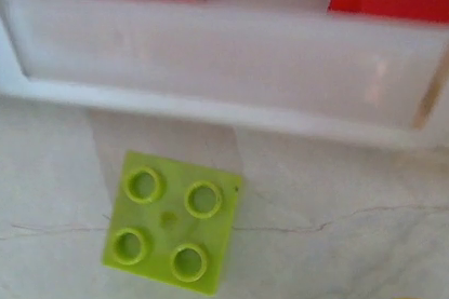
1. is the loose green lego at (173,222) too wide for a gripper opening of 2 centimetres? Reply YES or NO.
YES
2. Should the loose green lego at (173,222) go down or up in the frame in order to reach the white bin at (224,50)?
up
